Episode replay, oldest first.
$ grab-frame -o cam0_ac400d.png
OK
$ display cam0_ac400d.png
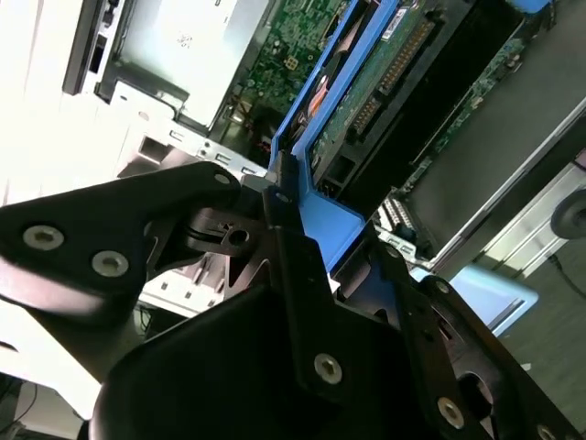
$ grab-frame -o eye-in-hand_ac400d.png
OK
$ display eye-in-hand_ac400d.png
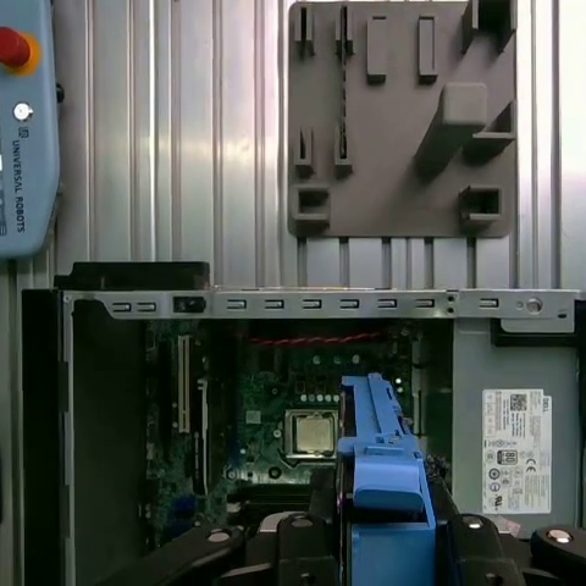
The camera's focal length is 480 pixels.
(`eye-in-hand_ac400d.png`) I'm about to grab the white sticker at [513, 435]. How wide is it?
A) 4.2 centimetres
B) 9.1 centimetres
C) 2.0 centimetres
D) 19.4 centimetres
A

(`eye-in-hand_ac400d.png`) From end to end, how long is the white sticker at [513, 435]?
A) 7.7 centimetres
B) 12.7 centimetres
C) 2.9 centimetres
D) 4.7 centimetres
A

